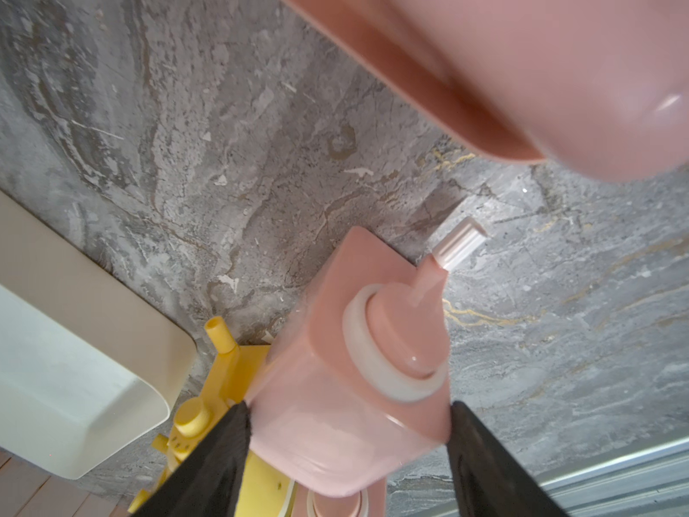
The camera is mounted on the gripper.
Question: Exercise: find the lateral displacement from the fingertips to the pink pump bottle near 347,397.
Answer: 0.1 cm left

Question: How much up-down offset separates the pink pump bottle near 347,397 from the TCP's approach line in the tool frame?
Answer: 2.0 cm up

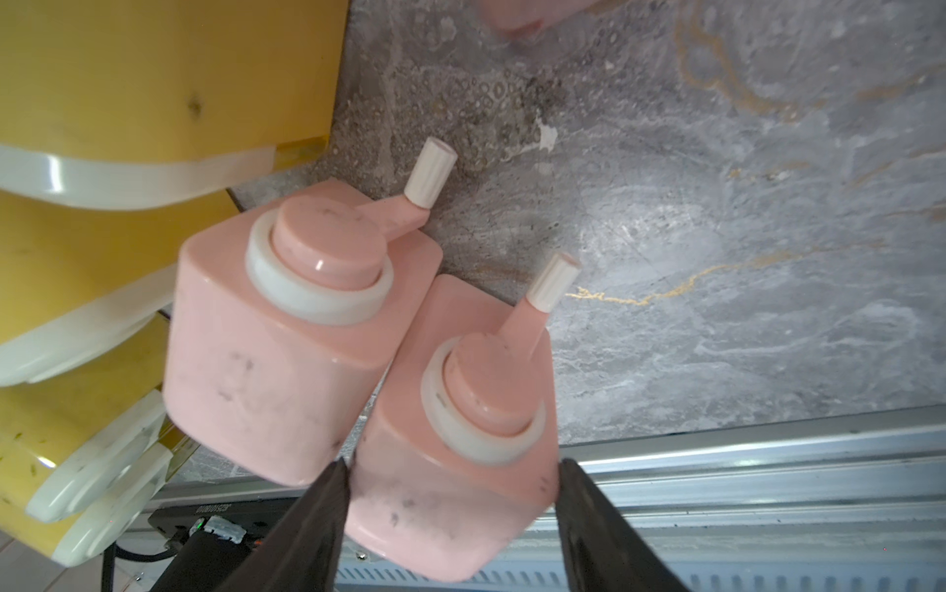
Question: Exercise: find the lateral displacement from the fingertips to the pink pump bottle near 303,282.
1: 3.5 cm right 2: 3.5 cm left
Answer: 2

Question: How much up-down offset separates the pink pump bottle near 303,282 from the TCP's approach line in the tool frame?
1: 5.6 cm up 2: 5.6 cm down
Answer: 1

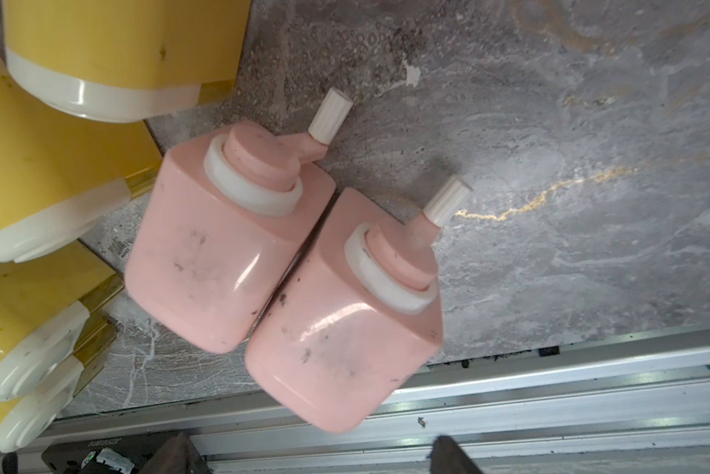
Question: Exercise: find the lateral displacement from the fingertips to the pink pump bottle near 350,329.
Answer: 1.1 cm right

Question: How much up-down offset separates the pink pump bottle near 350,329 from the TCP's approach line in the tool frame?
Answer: 1.3 cm up

